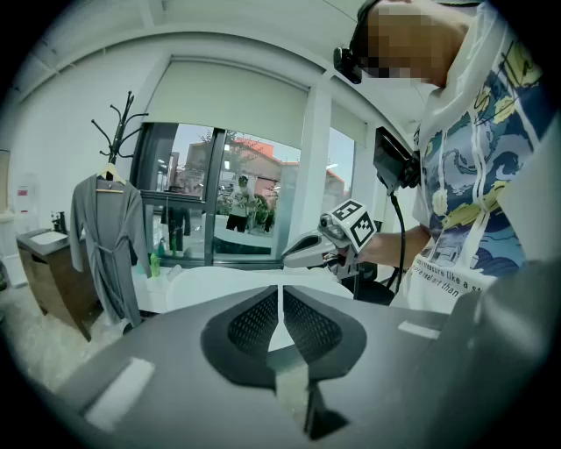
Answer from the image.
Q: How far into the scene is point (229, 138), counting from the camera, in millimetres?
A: About 1027 mm.
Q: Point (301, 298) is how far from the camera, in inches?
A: Estimated at 3.2 in.
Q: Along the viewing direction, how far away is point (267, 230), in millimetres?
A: 1356 mm.
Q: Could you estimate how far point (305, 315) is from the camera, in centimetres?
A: 7.5 cm or so.
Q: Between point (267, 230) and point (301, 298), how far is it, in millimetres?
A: They're about 1282 mm apart.
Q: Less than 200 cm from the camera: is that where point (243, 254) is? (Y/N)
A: Y.
